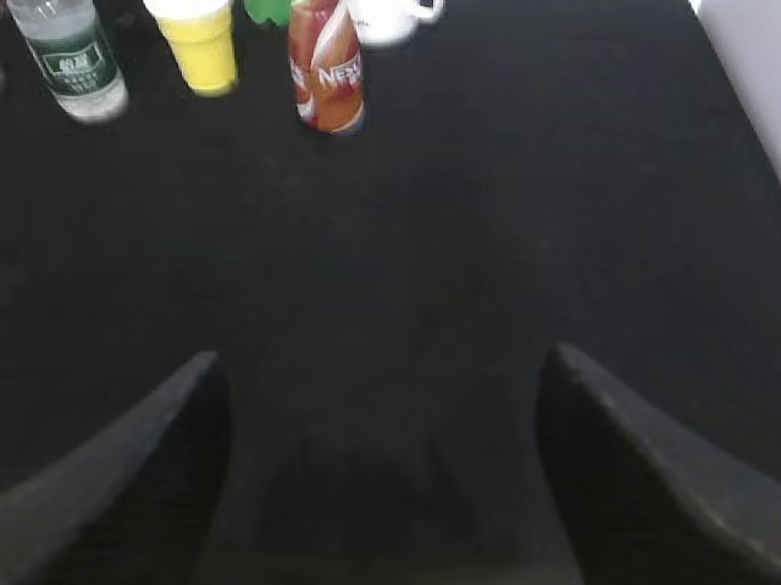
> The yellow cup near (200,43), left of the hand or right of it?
Left
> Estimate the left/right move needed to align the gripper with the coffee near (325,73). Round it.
Left 4 cm
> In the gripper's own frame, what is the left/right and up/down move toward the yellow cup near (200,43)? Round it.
Left 14 cm / up 4 cm
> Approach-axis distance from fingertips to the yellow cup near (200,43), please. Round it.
Roughly 42 cm
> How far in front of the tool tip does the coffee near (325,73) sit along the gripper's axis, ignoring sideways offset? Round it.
Roughly 36 cm
